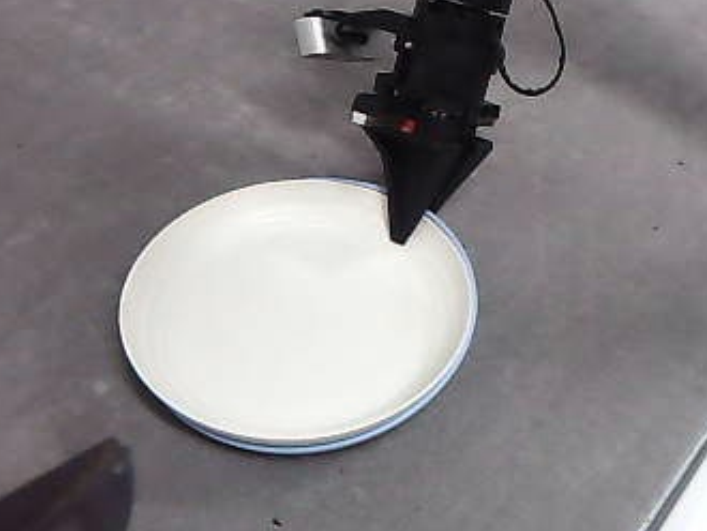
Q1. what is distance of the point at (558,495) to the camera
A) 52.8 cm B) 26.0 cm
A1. A) 52.8 cm

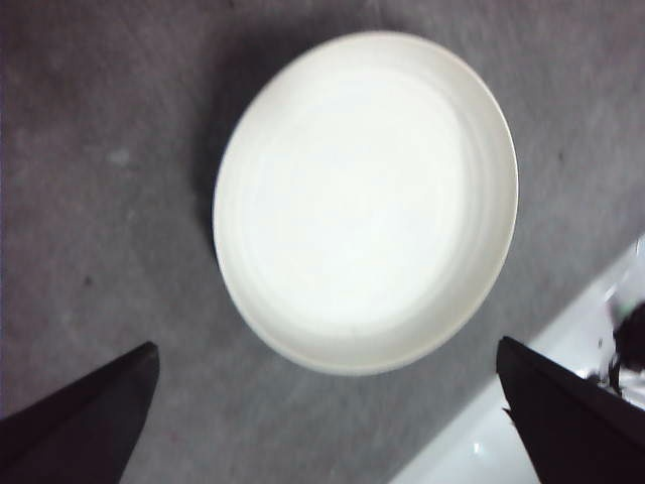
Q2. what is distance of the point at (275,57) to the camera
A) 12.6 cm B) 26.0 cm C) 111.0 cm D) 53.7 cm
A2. B) 26.0 cm

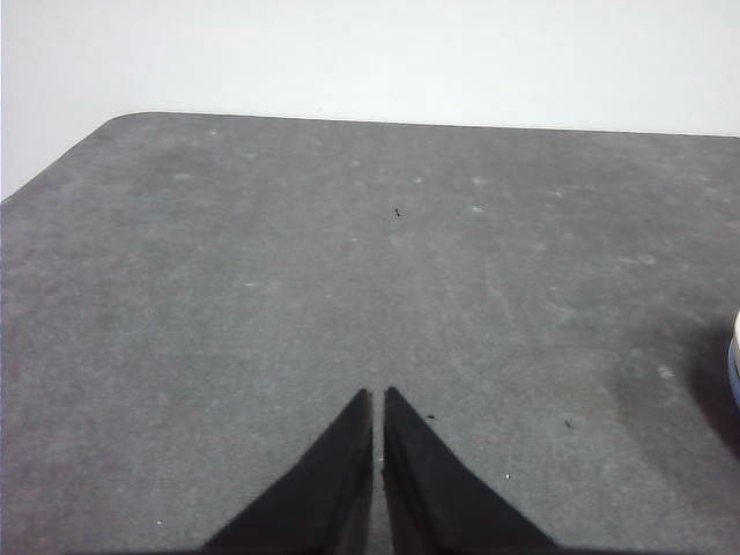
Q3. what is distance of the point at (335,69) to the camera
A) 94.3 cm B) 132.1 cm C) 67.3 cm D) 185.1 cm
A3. C) 67.3 cm

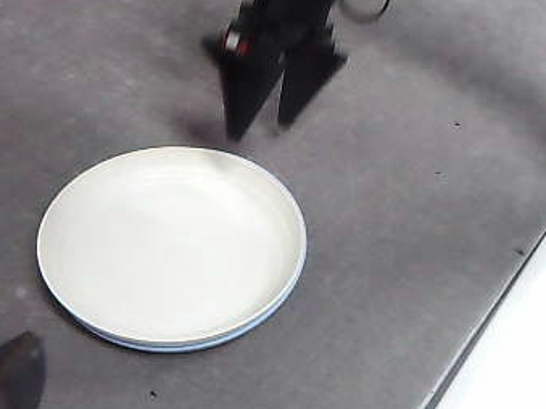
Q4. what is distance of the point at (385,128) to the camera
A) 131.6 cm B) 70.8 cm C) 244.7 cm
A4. B) 70.8 cm

